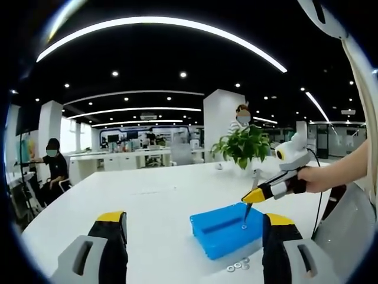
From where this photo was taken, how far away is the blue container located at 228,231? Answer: 27 cm
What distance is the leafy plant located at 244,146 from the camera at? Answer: 69 cm
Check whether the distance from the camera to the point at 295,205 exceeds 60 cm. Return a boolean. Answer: false
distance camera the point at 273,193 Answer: 21 cm
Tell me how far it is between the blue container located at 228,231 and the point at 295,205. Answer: 30 cm
